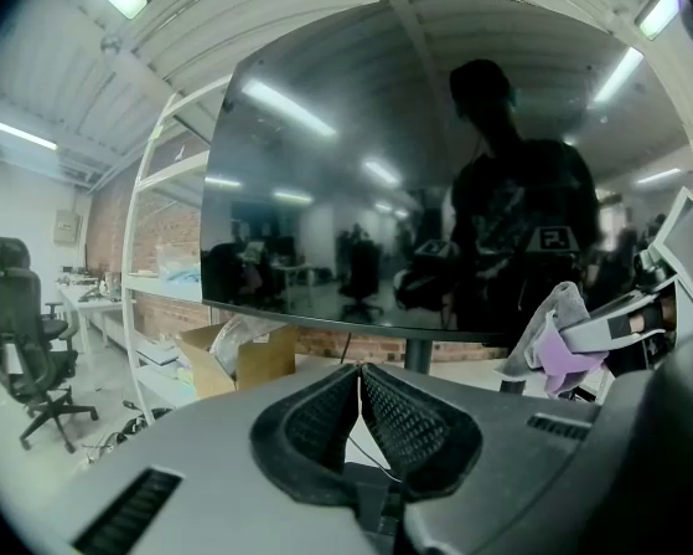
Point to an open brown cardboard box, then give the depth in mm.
(243, 359), 498 mm
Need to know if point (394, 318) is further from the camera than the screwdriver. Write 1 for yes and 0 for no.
I can't see the screwdriver here.
